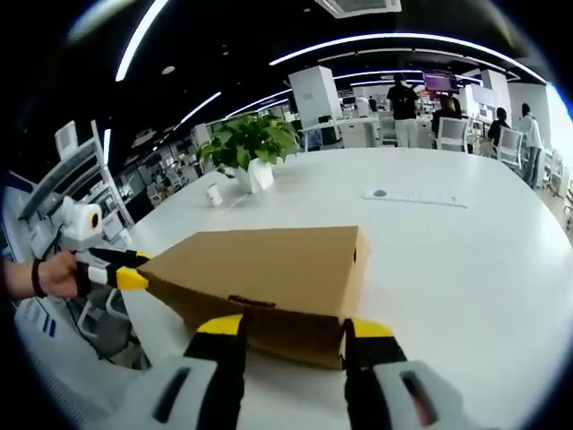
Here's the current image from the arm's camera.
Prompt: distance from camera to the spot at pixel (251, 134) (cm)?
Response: Approximately 57.3 centimetres.

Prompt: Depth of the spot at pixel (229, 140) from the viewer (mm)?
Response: Approximately 556 millimetres.

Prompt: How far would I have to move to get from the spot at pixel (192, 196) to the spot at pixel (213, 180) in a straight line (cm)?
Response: Approximately 26.7 centimetres.

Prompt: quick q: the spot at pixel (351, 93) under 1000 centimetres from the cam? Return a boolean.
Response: True

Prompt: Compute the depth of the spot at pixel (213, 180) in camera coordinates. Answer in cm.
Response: Approximately 125.6 centimetres.

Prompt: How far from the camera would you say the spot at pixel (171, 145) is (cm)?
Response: Approximately 488.7 centimetres.

